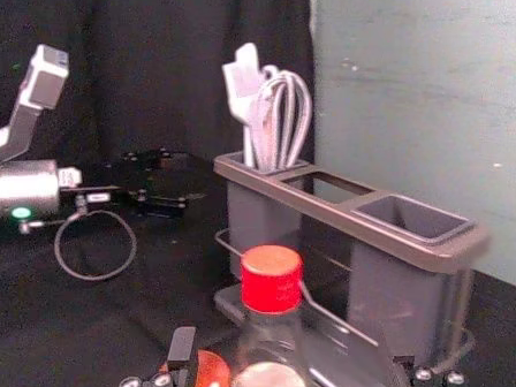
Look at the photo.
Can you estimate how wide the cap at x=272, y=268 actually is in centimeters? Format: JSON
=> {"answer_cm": 2.9}
